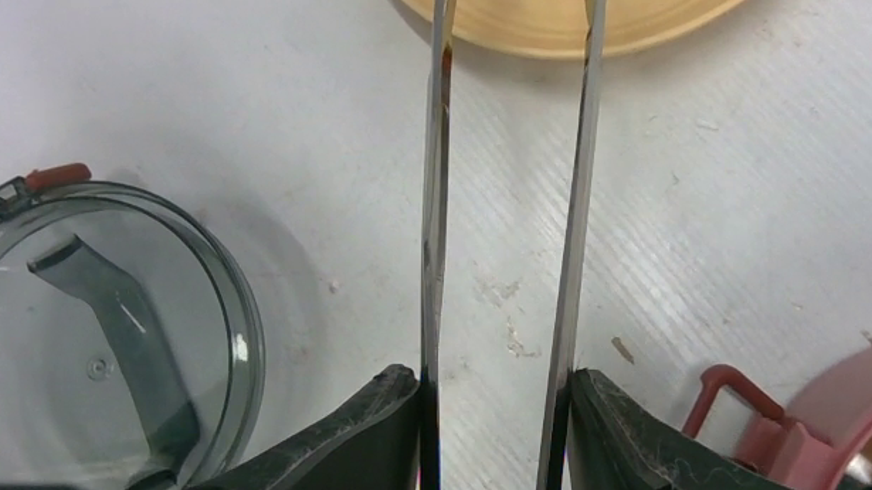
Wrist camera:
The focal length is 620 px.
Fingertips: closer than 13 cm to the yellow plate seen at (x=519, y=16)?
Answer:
no
